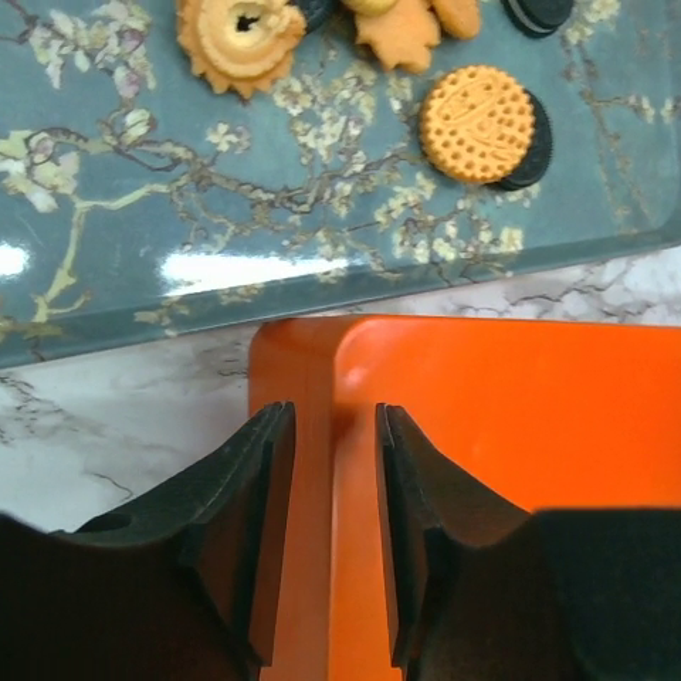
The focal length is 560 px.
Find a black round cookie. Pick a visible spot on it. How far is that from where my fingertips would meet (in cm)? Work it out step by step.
Where the fingertips would meet: pixel (334, 418), depth ≈ 14.9 cm
Black round cookie: pixel (529, 170), depth ≈ 26.1 cm
Forward = object depth - fingertip depth = 26.1 - 14.9 = 11.2 cm
Right of the fingertips ≈ 8.7 cm
Down from the fingertips ≈ -10.2 cm
Total distance = √(forward² + right² + down²) = √(11.2² + 8.7² + (-10.2)²) = 17.5 cm
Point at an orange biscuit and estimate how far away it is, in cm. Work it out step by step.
Pixel: (475, 112)
Edge pixels: (477, 65), (477, 182)
Span in the image = 182 - 65 = 117 px
Real span ≈ 4.8 cm
Depth = focal length · real span / span in the image = 560 · 4.8 / 117 = 23.0 cm
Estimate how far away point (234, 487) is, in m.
0.088
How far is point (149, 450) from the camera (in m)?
0.191
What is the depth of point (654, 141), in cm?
33.6
